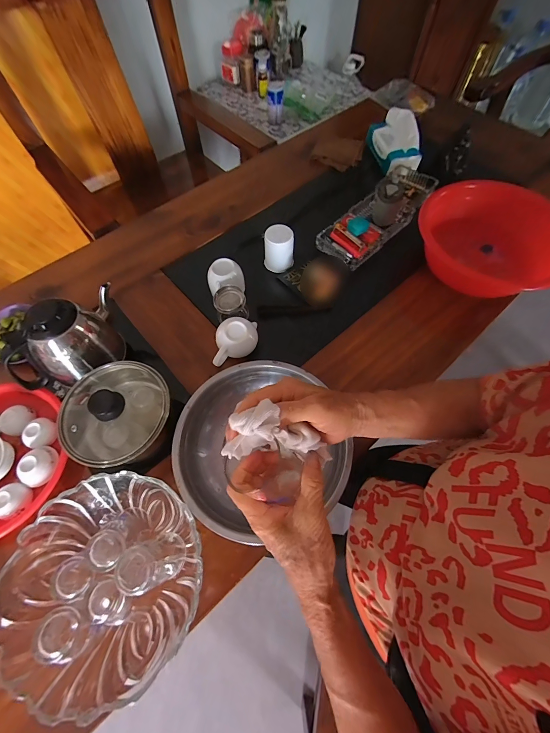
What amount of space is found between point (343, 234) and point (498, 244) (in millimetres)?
354

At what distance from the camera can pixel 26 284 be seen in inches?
26.62

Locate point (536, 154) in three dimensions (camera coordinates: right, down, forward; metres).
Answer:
(0.879, -0.713, 1.004)

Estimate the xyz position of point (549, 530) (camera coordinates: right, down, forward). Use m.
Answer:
(0.179, 0.107, 0.195)

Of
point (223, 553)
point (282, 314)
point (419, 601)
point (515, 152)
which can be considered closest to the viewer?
point (419, 601)

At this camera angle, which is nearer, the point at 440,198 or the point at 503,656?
the point at 503,656

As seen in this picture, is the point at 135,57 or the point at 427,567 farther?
the point at 135,57

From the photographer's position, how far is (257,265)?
703 millimetres

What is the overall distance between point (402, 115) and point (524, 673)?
104.4cm

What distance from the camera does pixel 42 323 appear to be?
0.447m

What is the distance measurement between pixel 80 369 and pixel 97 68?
3.709 ft

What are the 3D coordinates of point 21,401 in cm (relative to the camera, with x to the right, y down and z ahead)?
(-46.1, 6.4, 54.2)

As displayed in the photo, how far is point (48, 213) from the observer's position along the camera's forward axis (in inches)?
51.38

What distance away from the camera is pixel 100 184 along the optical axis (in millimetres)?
1333

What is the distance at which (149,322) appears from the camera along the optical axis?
0.634 metres

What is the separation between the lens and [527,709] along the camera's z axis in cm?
18.1

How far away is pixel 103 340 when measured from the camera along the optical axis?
0.531m

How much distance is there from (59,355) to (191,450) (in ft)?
0.886

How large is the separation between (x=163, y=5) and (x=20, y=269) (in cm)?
117.0

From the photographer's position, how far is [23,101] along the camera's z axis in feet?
3.485

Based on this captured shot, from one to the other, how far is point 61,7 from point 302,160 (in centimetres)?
83.0

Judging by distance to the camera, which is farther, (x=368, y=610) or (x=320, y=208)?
(x=320, y=208)

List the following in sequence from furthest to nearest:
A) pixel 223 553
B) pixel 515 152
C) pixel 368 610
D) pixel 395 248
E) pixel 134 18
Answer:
pixel 134 18 → pixel 515 152 → pixel 395 248 → pixel 223 553 → pixel 368 610
